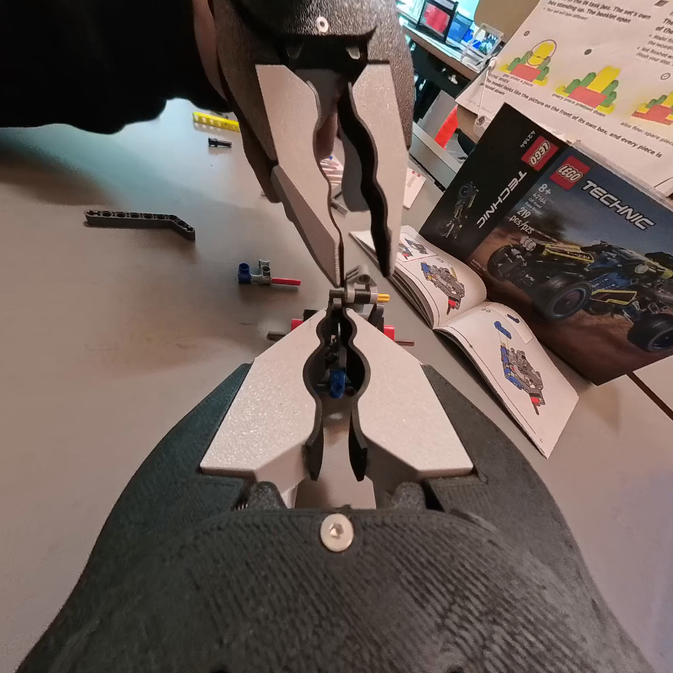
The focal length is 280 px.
camera depth of the point at (444,281) (millimetres): 282
the point at (173,170) depth (millimetres): 260
Euclidean distance the point at (274,459) to the point at (444,281) (millimetres): 262
